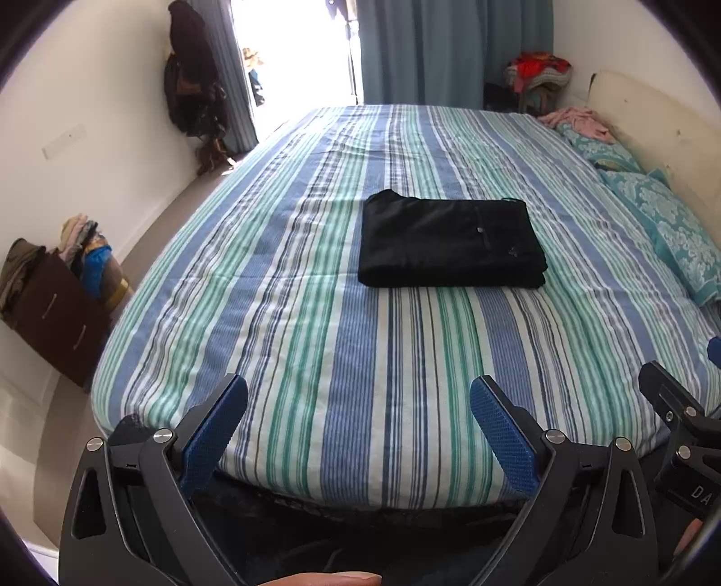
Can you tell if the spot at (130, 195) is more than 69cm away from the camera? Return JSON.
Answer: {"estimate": true}
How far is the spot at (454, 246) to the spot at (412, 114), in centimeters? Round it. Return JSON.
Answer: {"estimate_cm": 117}
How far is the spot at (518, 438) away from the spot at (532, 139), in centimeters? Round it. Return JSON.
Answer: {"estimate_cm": 144}
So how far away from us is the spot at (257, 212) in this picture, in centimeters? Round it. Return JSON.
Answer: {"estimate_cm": 64}
